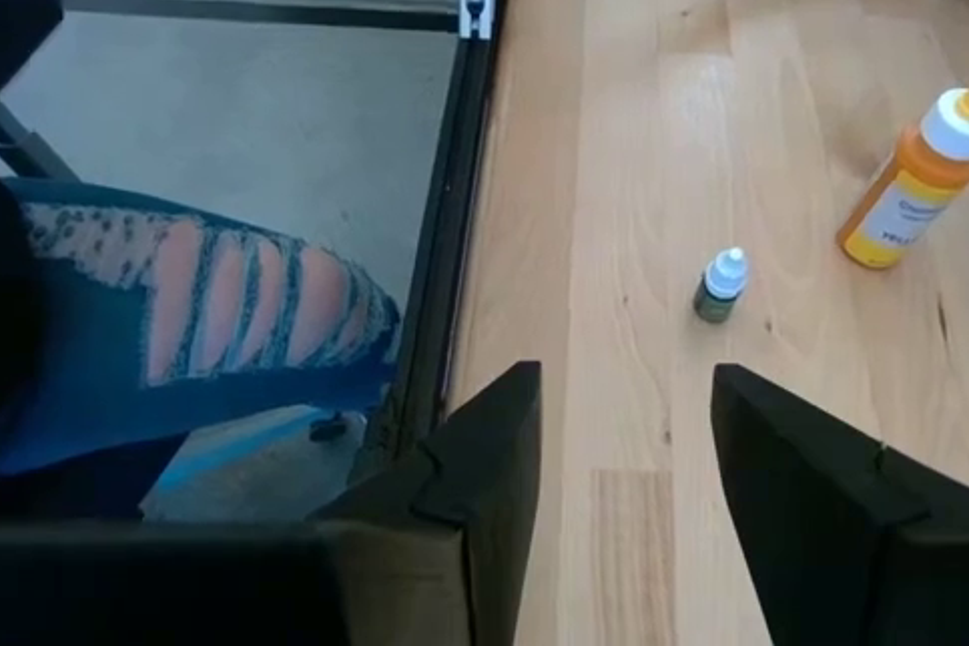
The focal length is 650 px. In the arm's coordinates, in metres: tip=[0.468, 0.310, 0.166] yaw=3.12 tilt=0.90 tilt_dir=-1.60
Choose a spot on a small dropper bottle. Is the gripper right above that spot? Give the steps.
Small dropper bottle: pixel (723, 285)
Where the gripper would land: (597, 557)
Error right in the image ≈ 0.057 m
Error up in the image ≈ 0.107 m
Image right, in the arm's axes = (cos(yaw), sin(yaw)) = (cos(3.12), sin(3.12)) = (-1.000, 0.022)
Image up, in the arm's axes = (-sin(yaw), cos(yaw)) = (-0.022, -1.000)
Move = error right × image right + error up × image up = 0.057 × (-1.000, 0.022) + 0.107 × (-0.022, -1.000) = (-0.059, -0.106) m
Target = tip + move = (0.468, 0.310) + (-0.059, -0.106) = (0.409, 0.204) m
Distance to move = √((-0.059)² + (-0.106)²) = 0.121 m
Lined up (within 0.02 m)? 0.121 ≥ 0.02, so no
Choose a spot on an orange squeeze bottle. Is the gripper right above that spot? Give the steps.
Orange squeeze bottle: pixel (917, 175)
Where the gripper would land: (597, 557)
Error right in the image ≈ 0.137 m
Error up in the image ≈ 0.142 m
Image right, in the arm's axes = (cos(yaw), sin(yaw)) = (cos(3.12), sin(3.12)) = (-1.000, 0.022)
Image up, in the arm's axes = (-sin(yaw), cos(yaw)) = (-0.022, -1.000)
Move = error right × image right + error up × image up = 0.137 × (-1.000, 0.022) + 0.142 × (-0.022, -1.000) = (-0.140, -0.139) m
Target = tip + move = (0.468, 0.310) + (-0.140, -0.139) = (0.328, 0.171) m
Distance to move = √((-0.140)² + (-0.139)²) = 0.197 m
Lined up (within 0.02 m)? 0.197 ≥ 0.02, so no
